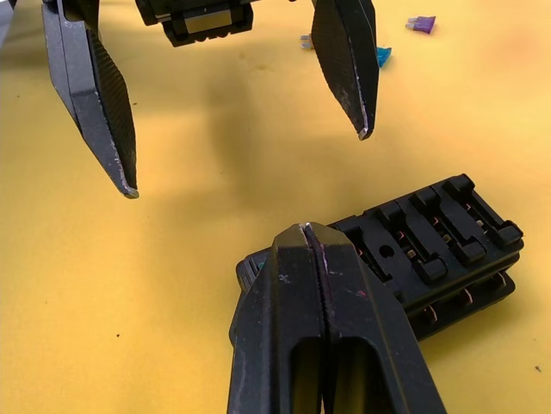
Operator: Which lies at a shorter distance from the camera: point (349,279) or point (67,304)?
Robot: Point (349,279).
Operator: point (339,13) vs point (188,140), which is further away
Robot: Point (188,140).
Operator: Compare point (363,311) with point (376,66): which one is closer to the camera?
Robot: Point (363,311).
